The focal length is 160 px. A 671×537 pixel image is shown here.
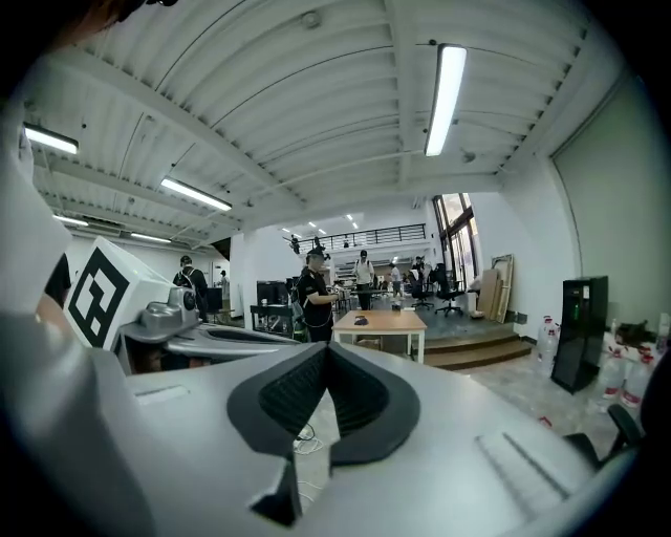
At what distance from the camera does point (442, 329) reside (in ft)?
7.880

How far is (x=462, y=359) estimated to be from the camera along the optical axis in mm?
1555

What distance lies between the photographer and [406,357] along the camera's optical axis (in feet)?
6.985

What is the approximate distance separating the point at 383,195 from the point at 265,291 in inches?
140.49

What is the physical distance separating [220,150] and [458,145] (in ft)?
9.694

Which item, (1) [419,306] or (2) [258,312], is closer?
(2) [258,312]

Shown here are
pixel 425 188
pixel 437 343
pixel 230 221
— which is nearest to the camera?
pixel 437 343

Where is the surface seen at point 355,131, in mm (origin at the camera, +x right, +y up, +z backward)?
(281, 1521, -1479)

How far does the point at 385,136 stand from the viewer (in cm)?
153.9

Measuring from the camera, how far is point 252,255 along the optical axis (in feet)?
12.039

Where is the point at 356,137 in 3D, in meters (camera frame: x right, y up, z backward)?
(0.306, 1.513, -1.575)

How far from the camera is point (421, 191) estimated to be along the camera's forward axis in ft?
7.584

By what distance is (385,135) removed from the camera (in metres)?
1.521

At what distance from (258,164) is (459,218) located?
552.8 centimetres

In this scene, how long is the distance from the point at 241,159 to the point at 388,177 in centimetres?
221.5

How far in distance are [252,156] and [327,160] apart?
101.8 cm

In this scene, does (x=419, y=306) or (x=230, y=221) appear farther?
(x=419, y=306)

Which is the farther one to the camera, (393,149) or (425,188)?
(425,188)

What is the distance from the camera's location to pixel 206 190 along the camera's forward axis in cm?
217.4

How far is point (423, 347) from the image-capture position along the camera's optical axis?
1.396 m

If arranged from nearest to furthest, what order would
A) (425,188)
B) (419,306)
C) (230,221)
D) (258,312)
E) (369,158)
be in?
(369,158)
(425,188)
(258,312)
(230,221)
(419,306)

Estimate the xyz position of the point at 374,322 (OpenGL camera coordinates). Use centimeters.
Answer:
(52.4, -69.2, -180.9)

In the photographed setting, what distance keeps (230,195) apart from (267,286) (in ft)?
8.156
